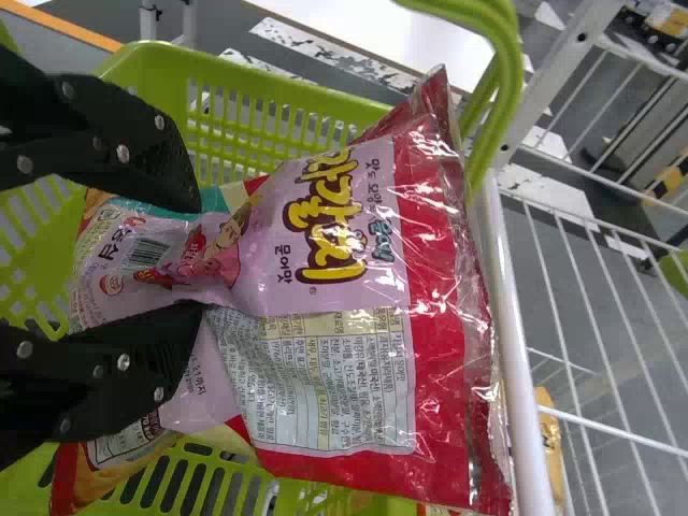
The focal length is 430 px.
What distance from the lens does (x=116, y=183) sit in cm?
13.7

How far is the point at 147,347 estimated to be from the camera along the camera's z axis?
0.133 meters

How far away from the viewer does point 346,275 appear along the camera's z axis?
0.130 meters

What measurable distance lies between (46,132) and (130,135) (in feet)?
0.074

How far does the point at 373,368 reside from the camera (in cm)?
13.0

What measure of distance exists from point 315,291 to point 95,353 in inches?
2.50

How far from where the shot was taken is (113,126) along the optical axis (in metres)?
0.124

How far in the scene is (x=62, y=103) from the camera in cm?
10.9

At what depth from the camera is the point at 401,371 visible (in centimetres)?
12.9

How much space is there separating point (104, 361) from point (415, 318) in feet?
0.296

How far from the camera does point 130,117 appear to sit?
0.130 meters

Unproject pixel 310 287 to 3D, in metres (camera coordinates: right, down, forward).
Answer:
(-0.012, 0.010, 0.131)

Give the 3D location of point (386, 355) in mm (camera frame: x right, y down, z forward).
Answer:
(11, 31, 129)
